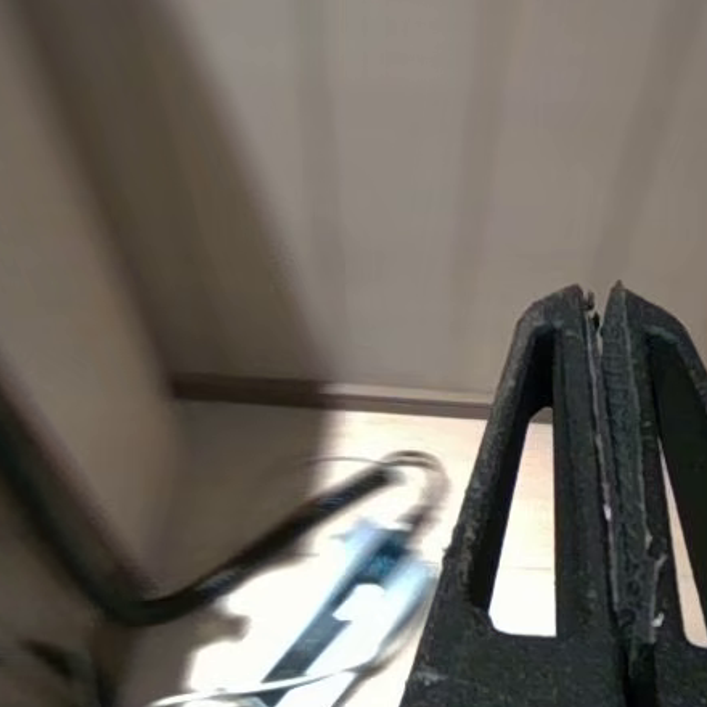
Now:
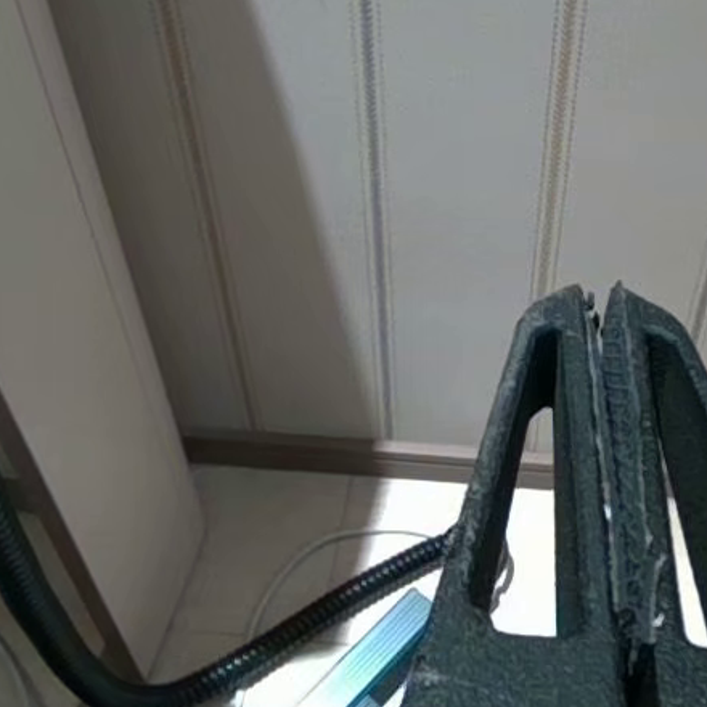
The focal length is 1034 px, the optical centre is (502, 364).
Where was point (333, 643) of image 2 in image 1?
[301, 554]
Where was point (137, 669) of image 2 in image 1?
[142, 584]
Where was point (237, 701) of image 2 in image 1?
[223, 603]
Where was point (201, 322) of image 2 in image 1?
[179, 304]
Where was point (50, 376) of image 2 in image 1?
[78, 405]
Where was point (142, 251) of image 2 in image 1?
[129, 258]
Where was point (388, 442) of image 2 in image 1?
[337, 385]
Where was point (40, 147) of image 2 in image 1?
[60, 237]
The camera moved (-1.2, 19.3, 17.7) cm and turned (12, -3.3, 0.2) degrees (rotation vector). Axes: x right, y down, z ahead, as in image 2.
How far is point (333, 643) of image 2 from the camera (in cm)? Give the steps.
In image 1: (301, 554)
Lens distortion: small
With the camera's turn undone = (301, 554) rotated by (-12, 3.3, -0.2) degrees = (353, 788)
Parallax in y = 788 - 643 = 145 px
Pixels from centre = 788 - 364 = 424 px
Depth = (focal length × move down - pixels from centre × move ahead) / parallax = (1034 × 19.3 - 424 × 17.7) / 145 = (19956.2 - 7504.8) / 145 = 12451.4 / 145 = 85.9 cm
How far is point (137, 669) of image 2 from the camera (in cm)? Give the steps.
In image 1: (142, 584)
Lens distortion: small
With the camera's turn undone = (142, 584) rotated by (-12, 3.3, -0.2) degrees = (186, 819)
Parallax in y = 819 - 669 = 150 px
Pixels from centre = 819 - 364 = 455 px
Depth = (focal length × move down - pixels from centre × move ahead) / parallax = (1034 × 19.3 - 455 × 17.7) / 150 = (19956.2 - 8053.5) / 150 = 11902.7 / 150 = 79.4 cm
